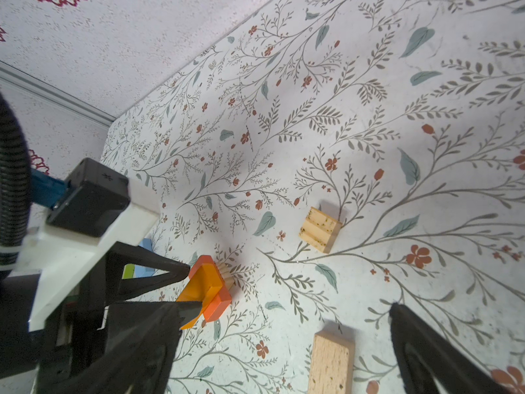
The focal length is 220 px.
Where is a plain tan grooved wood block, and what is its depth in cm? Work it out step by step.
Pixel: (332, 349)
Edges: (311, 362), (352, 365)
Span in the image = sqrt((352 - 311)^2 + (365 - 362)^2) = 41 px
Real span ≈ 3.1 cm
Depth = focal length * real span / span in the image = 220 * 3.1 / 41 = 16.6 cm
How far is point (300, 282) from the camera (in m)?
0.21
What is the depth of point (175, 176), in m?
0.39
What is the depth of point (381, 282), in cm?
17.2
